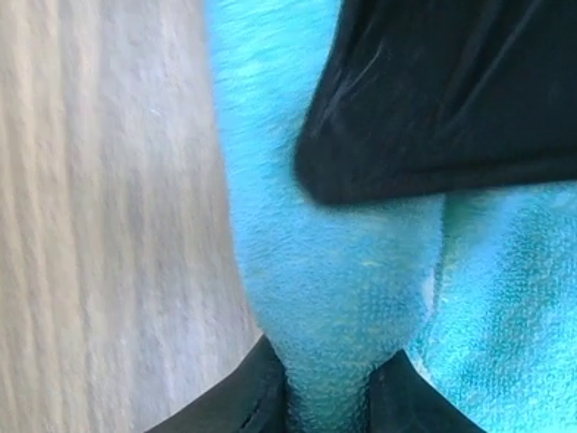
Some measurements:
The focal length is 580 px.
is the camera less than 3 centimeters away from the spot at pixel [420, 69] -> no
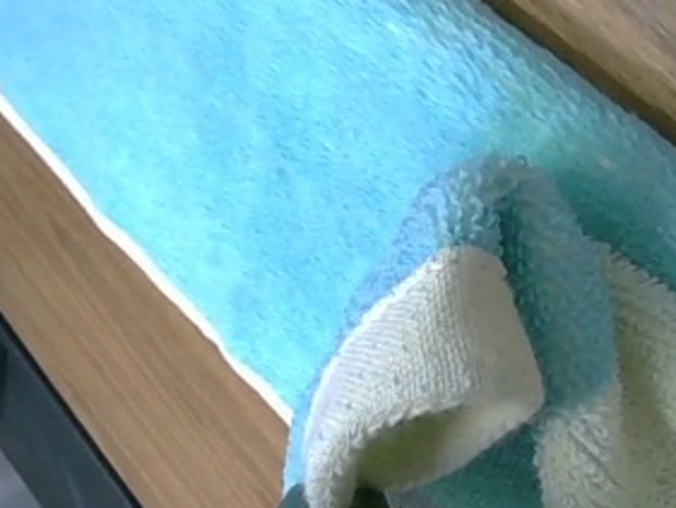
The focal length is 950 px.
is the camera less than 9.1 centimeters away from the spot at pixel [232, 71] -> no
